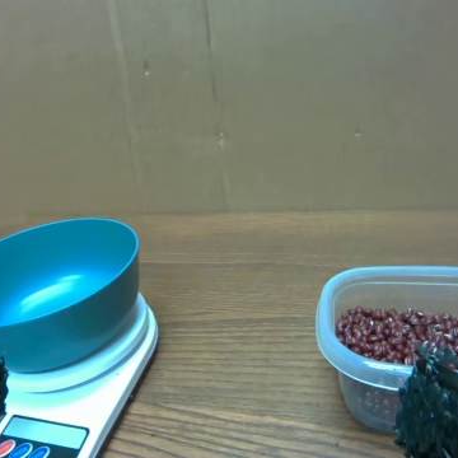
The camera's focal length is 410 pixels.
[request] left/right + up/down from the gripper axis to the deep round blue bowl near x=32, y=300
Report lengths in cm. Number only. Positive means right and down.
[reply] [-17.4, 16.1]
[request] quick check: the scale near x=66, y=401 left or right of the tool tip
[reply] left
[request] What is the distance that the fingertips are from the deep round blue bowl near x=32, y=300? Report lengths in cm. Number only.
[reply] 35.4
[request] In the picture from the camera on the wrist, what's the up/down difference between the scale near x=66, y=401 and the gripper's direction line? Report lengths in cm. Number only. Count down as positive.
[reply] 17.7
